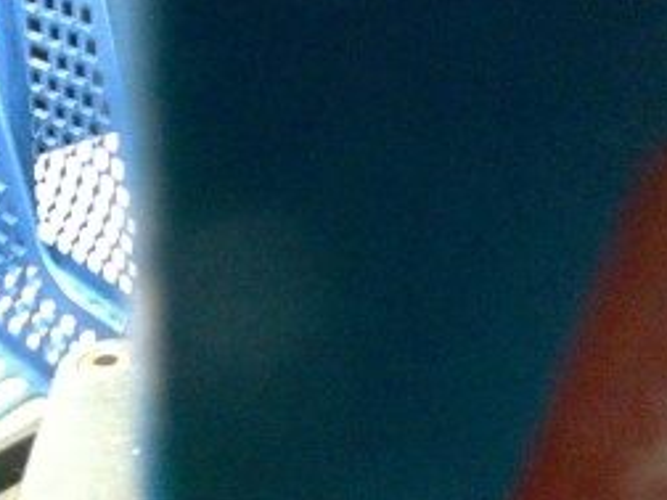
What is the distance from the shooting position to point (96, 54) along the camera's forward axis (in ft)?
1.09

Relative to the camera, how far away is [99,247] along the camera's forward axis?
1.316 feet

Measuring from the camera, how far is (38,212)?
41.8cm

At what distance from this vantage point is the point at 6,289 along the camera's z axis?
1.098 feet

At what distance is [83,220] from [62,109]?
0.266ft

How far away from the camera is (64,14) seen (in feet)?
1.08

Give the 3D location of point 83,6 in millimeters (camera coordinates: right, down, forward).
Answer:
(-149, -145, 322)

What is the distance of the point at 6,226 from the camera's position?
0.31 meters

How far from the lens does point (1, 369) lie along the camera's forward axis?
1.142ft

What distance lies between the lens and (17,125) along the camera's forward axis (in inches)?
14.93

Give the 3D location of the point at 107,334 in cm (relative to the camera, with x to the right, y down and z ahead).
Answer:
(-12.4, 4.7, 30.5)

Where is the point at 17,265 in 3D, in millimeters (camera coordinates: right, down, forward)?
(-187, 10, 321)

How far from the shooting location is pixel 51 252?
42.9 centimetres
